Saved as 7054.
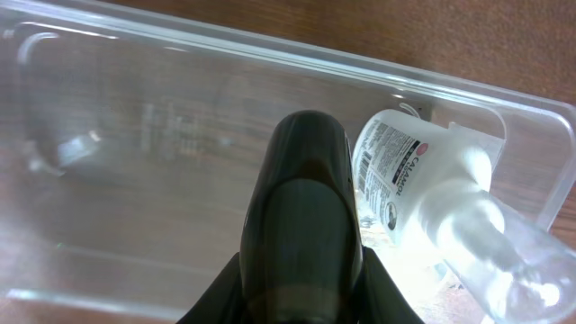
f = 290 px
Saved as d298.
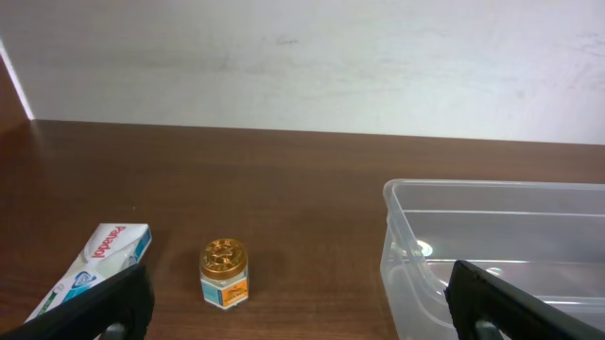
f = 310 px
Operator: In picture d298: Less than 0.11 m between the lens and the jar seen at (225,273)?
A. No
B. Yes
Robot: A
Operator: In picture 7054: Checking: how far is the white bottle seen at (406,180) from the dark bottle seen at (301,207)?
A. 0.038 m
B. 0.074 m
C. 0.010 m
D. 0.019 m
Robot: B
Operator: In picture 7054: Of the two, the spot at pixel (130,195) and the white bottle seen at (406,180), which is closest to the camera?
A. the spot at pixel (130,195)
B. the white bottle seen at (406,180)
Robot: B
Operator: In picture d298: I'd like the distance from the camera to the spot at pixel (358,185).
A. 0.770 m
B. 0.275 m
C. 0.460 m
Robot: C
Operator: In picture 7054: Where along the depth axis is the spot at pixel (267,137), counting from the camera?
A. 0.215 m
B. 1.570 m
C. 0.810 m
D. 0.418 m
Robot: A
